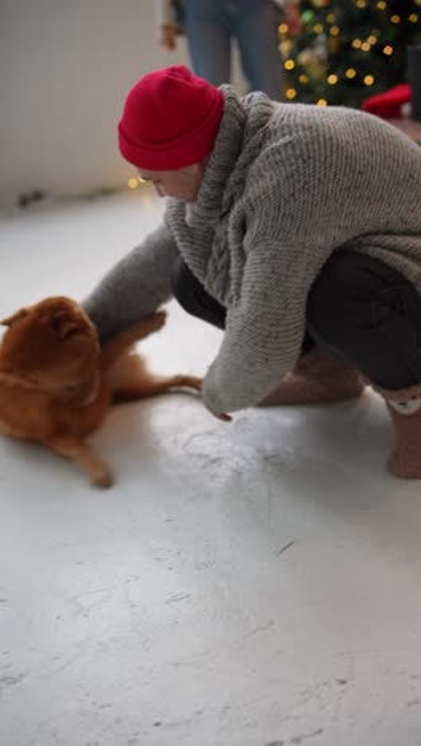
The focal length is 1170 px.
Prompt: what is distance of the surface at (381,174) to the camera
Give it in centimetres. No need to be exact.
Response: 240 centimetres

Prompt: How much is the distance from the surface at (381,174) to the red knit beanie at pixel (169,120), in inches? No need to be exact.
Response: 18 inches

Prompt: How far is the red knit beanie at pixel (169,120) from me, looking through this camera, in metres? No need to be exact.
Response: 2.37 metres

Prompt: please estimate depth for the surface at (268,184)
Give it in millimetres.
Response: 2369 millimetres

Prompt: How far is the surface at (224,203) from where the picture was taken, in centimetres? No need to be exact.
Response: 246 centimetres

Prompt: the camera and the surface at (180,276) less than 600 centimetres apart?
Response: Yes

